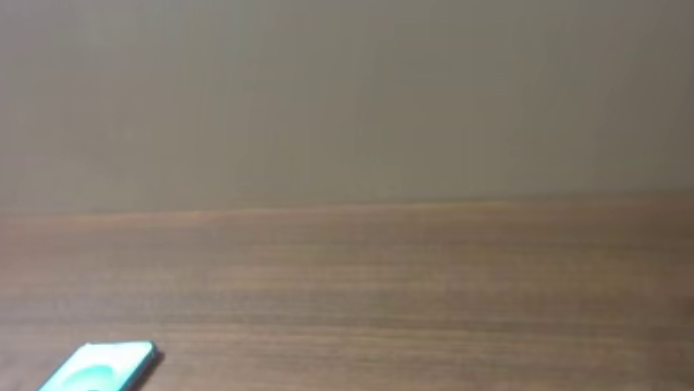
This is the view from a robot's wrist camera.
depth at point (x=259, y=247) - 59.4 cm
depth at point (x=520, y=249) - 50.9 cm
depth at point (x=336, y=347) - 42.0 cm
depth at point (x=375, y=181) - 64.7 cm
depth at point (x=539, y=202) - 58.8 cm
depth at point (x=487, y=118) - 58.7 cm
